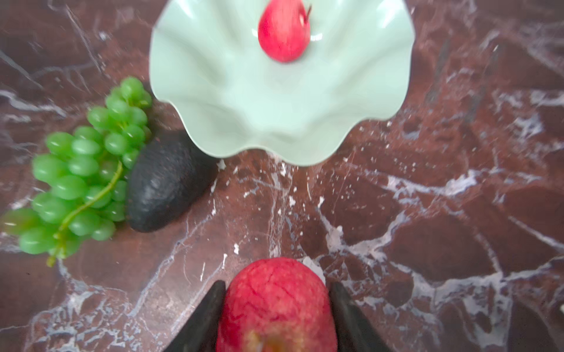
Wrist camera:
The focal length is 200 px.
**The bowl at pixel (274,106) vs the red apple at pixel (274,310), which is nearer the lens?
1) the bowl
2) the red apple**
2) the red apple

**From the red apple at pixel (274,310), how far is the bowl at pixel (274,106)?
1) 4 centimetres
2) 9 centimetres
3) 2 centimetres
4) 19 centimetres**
4) 19 centimetres

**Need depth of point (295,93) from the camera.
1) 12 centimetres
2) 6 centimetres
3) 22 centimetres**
3) 22 centimetres

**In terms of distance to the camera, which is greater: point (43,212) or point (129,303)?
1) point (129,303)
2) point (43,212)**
1) point (129,303)

